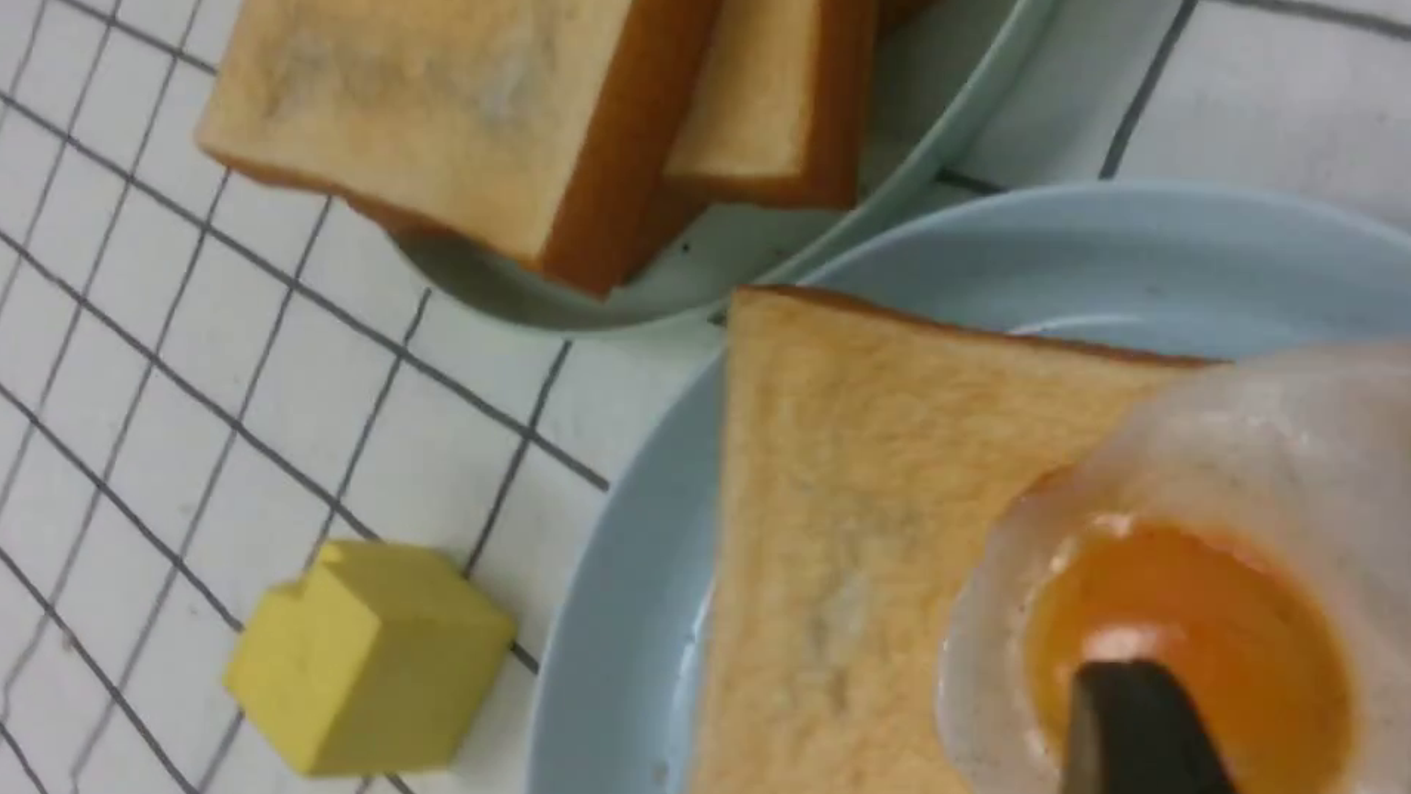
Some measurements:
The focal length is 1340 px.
Which way, closer to the camera or farther from it, must the egg be carried to arrive at the yellow block at (371, 648)?
Answer: Farther.
Relative to the yellow block at (371, 648), tell me if the grey plate at (1161, 268) is right or left in the image.
Answer: Right.
Toward the toast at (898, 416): must the grey plate at (1161, 268) shift left or right in the frame?
Answer: Left.
If the robot picked up the yellow block at (371, 648) and carried it over to the grey plate at (1161, 268), would it move up or down in the image?
Answer: Up.
Compared with the toast, is the egg on the right or the left in the picture?
Answer: Right.
Which way does the egg have to go in the picture to reach the yellow block at (371, 648)? Up or down?
Answer: Down.
From what you can see, is the yellow block at (371, 648) narrow enough to fit between fingers opened to 9.7 cm? Yes or no?
Answer: Yes.
